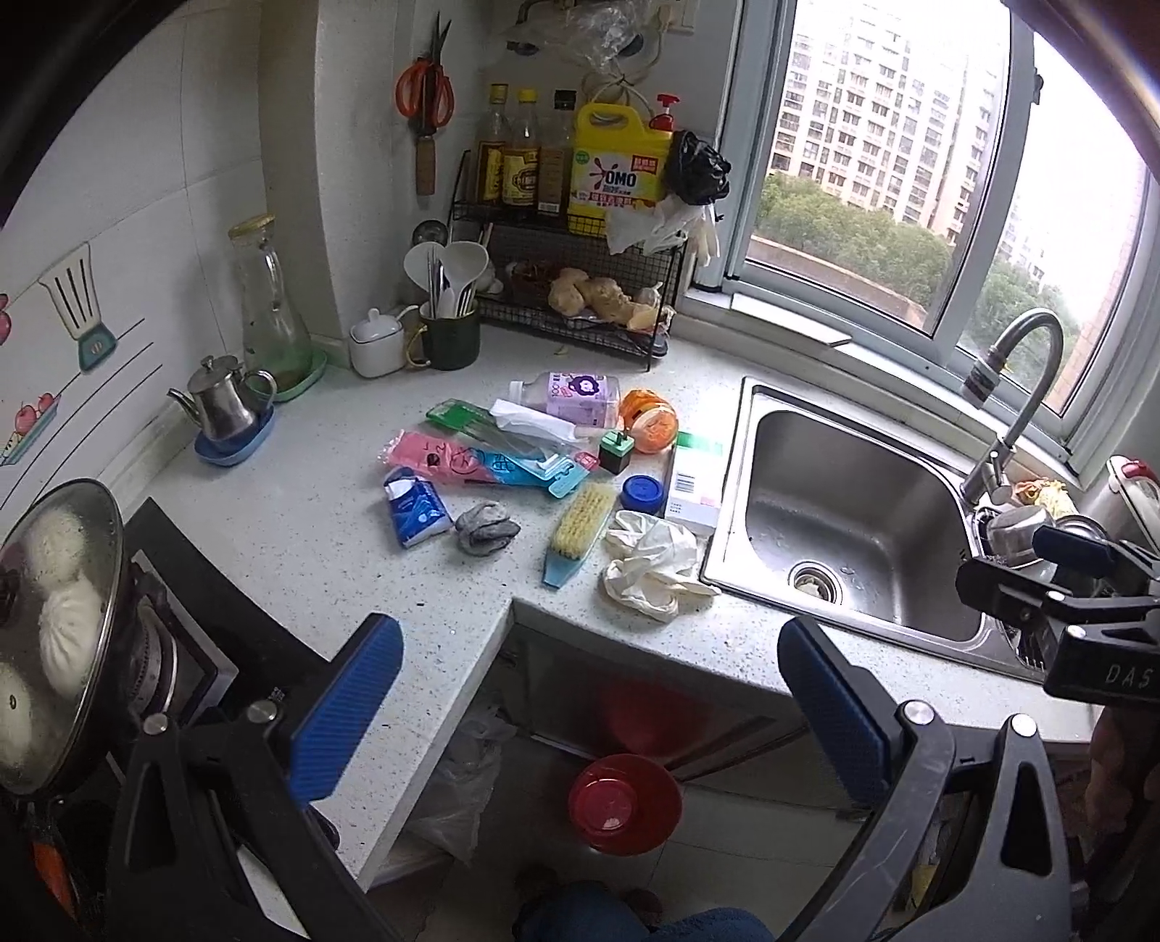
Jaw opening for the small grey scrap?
5.1 cm.
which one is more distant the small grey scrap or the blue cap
The blue cap.
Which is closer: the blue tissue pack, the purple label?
The blue tissue pack.
